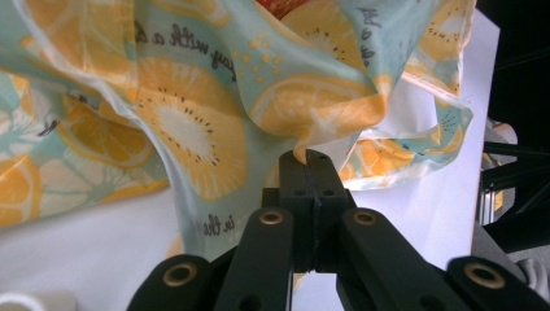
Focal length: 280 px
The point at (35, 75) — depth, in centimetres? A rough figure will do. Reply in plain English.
Along the camera's viewing axis, the point at (35, 75) is 9 cm out.
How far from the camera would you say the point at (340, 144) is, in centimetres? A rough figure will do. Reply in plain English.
The range from the camera to the point at (340, 144) is 13 cm.
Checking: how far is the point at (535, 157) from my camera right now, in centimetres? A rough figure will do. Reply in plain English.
In camera coordinates, the point at (535, 157) has a depth of 109 cm.
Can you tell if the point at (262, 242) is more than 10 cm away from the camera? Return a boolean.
False
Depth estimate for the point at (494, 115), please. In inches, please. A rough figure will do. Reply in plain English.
Measured from the camera, the point at (494, 115) is 54 in away.
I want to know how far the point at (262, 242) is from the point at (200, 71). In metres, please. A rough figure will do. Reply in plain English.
The estimated distance from the point at (200, 71) to the point at (262, 242) is 0.07 m.
